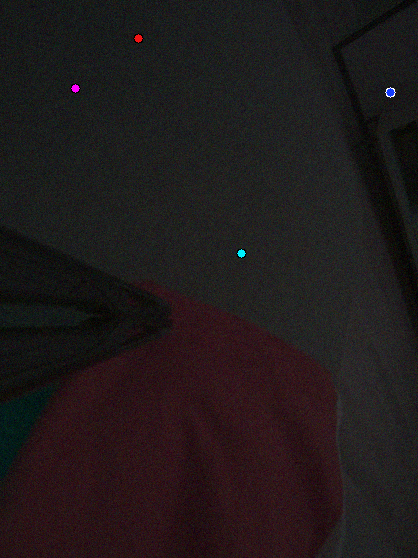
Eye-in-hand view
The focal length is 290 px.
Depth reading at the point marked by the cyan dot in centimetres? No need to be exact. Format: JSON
{"value_cm": 20}

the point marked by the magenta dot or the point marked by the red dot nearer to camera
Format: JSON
{"value": "point marked by the magenta dot"}

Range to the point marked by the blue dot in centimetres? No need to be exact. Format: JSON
{"value_cm": 177}

